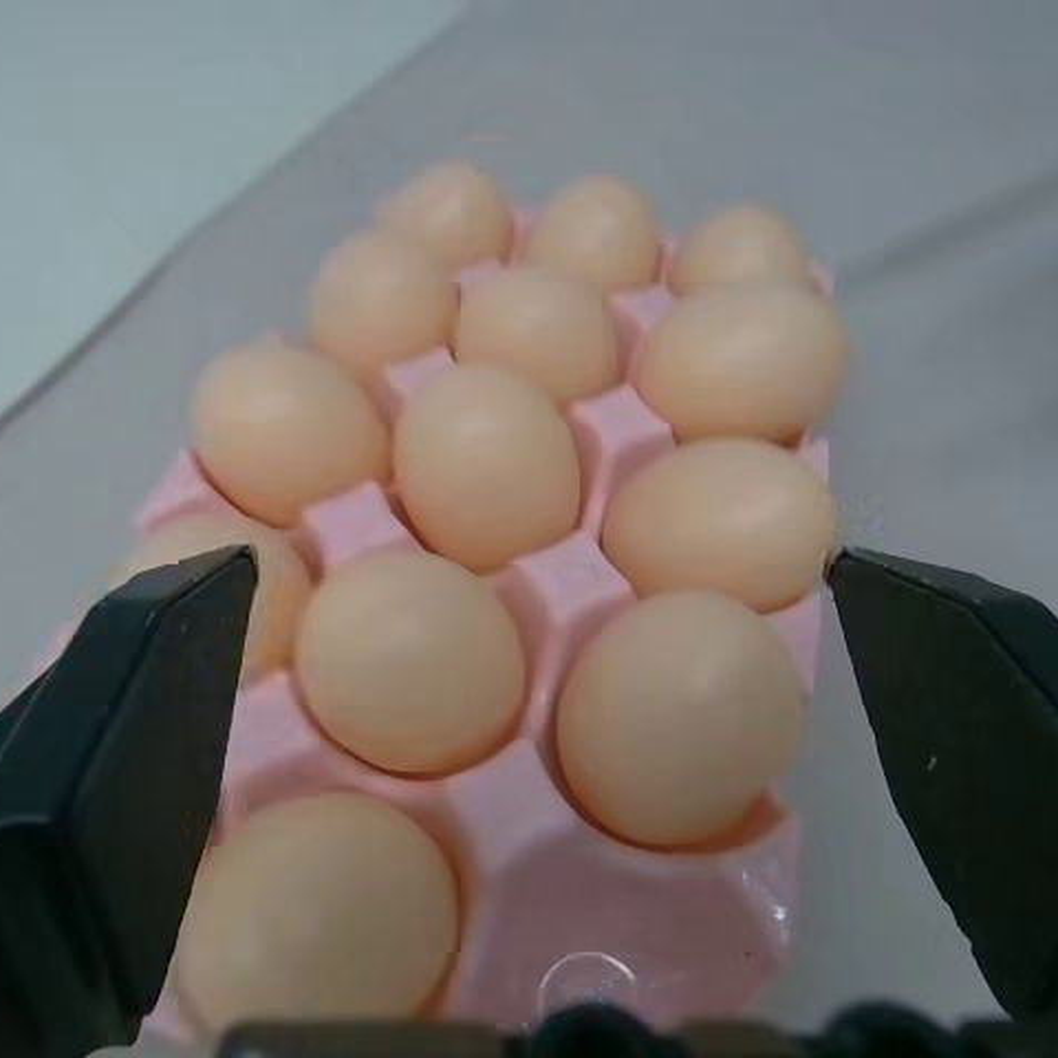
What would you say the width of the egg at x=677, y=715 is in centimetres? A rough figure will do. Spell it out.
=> Four centimetres.
